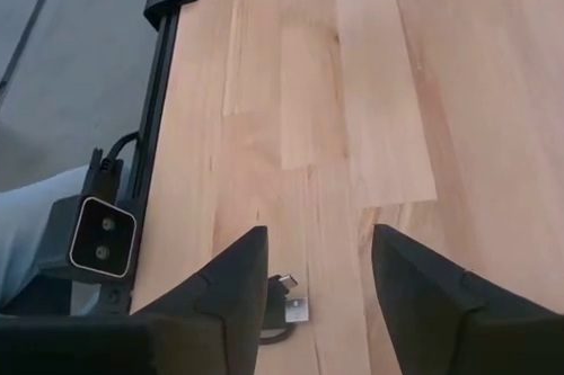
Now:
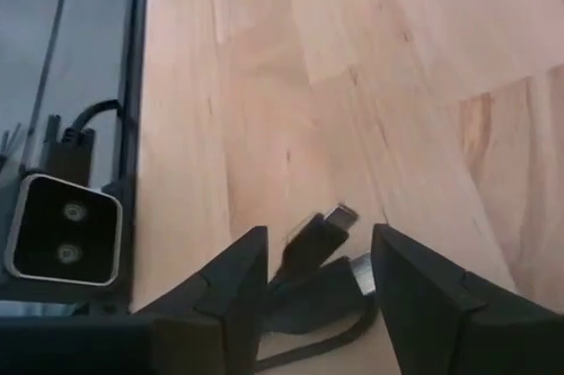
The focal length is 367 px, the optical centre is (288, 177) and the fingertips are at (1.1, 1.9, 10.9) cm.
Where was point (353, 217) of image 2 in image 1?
[295, 284]
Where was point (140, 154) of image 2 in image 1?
[152, 184]
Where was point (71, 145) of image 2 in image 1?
[107, 172]
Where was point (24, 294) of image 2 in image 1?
[74, 275]
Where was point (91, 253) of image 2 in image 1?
[114, 253]
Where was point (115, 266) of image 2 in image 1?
[128, 264]
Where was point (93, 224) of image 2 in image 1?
[116, 233]
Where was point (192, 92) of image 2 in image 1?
[199, 148]
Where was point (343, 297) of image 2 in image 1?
[277, 318]
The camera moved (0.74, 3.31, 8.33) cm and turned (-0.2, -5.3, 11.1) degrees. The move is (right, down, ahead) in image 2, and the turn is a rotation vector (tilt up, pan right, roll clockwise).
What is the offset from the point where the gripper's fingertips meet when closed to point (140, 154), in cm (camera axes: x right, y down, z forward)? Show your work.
In image 1: (152, 184)
Lens distortion: small
Without the rotation = (152, 184) rotated by (0.2, 5.3, -11.1) degrees = (193, 205)
Shift in x = 193 - 140 = 53 px
Pixels from centre = 193 - 288 = -95 px
Depth = (focal length × move right - pixels from centre × move ahead) / shift = (367 × 0.74 - (-95) × 8.33) / 53 = (271.58 - (-791.35)) / 53 = 1062.93 / 53 = 20.1 cm
Right of the camera = (x - centre x) × depth / focal length = (140 - 288) × 20.1 / 367 = -8.1 cm
Down from the camera = (y - centre y) × depth / focal length = (154 - 177) × 20.1 / 367 = -1.3 cm
Offset = (right, down, depth) - fingertips = (-8.1, -1.3, 20.1) - (1.1, 1.9, 10.9) = (-9.2, -3.2, 9.2) cm
Would the fingertips close on that exact spot? no
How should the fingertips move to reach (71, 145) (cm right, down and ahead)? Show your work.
In image 1: (107, 172)
Lens distortion: small
Without the rotation = (107, 172) rotated by (0.2, 5.3, -11.1) degrees = (149, 201)
Shift in x = 149 - 71 = 78 px
Pixels from centre = 149 - 288 = -139 px
Depth = (focal length × move right - pixels from centre × move ahead) / shift = (367 × 0.74 - (-139) × 8.33) / 78 = (271.58 - (-1157.87)) / 78 = 1429.45 / 78 = 18.3 cm
Right of the camera = (x - centre x) × depth / focal length = (71 - 288) × 18.3 / 367 = -10.8 cm
Down from the camera = (y - centre y) × depth / focal length = (145 - 177) × 18.3 / 367 = -1.6 cm
Offset = (right, down, depth) - fingertips = (-10.8, -1.6, 18.3) - (1.1, 1.9, 10.9) = (-11.9, -3.5, 7.4) cm
Would the fingertips close on that exact spot? no
